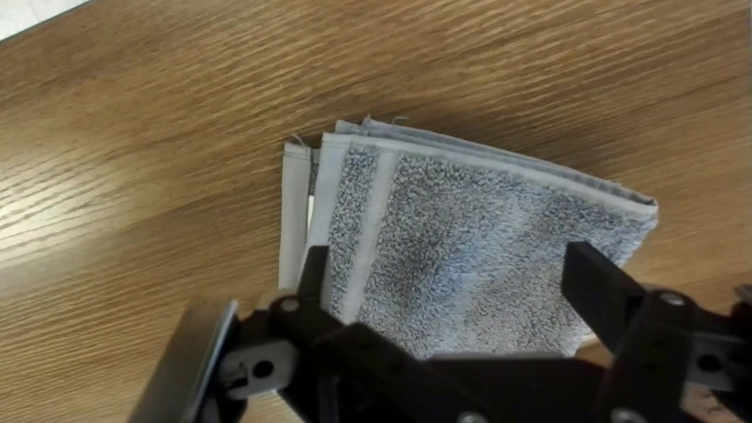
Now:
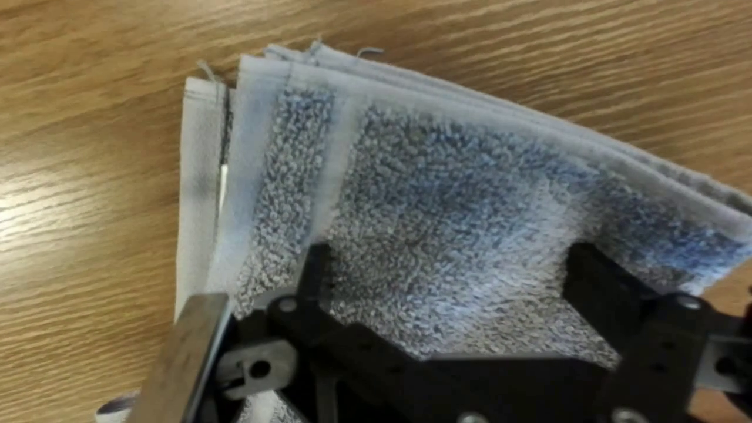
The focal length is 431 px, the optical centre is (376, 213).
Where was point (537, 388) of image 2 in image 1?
on the gripper
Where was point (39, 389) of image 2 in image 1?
hidden
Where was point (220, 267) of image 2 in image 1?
hidden
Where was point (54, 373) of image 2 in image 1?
hidden
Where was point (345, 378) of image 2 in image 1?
on the gripper
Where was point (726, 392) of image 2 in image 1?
on the gripper
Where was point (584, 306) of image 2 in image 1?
on the gripper
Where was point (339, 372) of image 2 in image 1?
on the gripper
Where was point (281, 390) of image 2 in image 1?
on the gripper
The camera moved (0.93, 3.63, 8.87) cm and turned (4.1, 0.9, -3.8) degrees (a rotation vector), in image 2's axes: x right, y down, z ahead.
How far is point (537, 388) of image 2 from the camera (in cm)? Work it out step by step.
In image 1: it moves with the camera, so can't triangulate
Depth by eye ≈ 8.7 cm
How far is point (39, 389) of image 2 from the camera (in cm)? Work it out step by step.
In image 1: hidden, so can't triangulate
Depth by eye ≈ 21.1 cm
